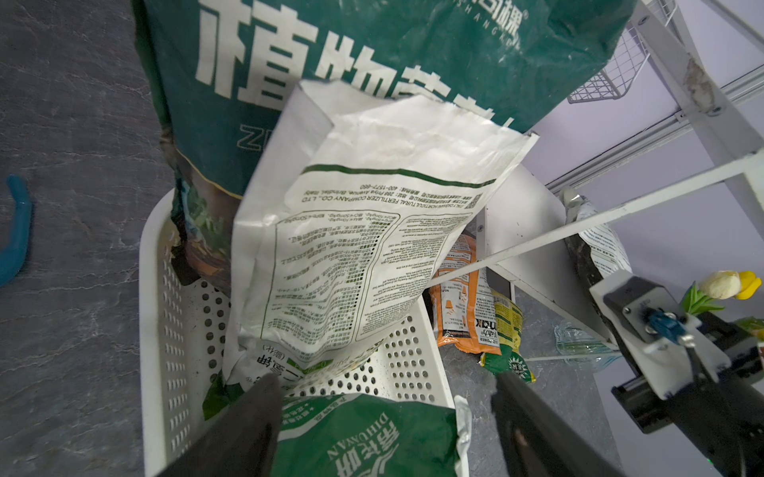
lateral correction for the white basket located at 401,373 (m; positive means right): +0.020
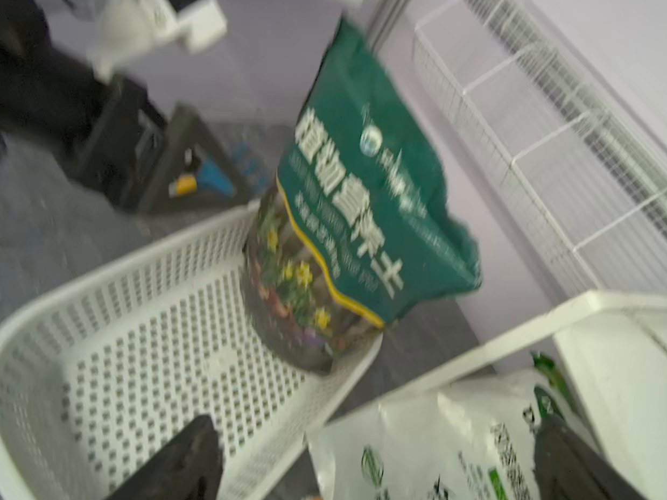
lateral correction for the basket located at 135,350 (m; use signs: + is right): -0.258
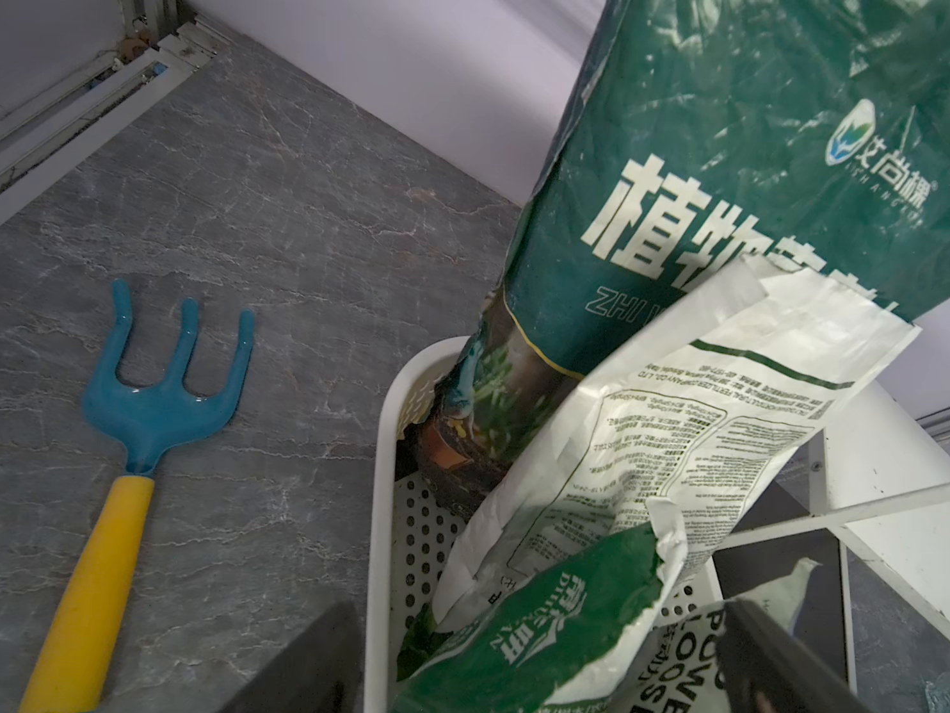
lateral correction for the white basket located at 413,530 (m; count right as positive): -0.087
